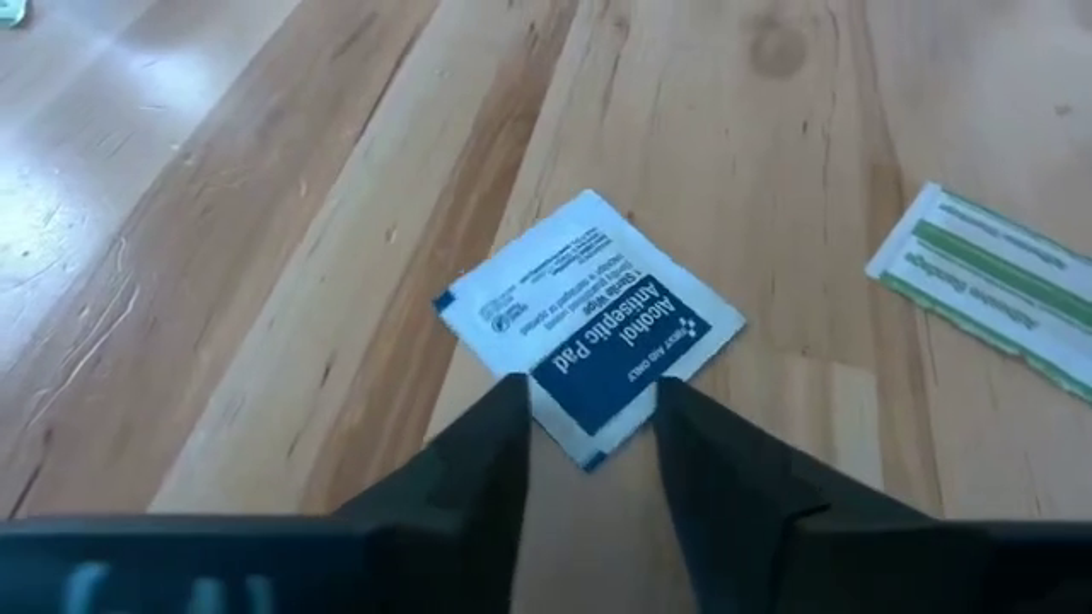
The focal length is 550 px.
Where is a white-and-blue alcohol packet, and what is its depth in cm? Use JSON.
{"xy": [577, 312], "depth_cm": 9.9}
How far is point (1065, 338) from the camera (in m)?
0.10
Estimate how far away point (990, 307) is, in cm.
9.7
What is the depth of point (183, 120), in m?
0.12
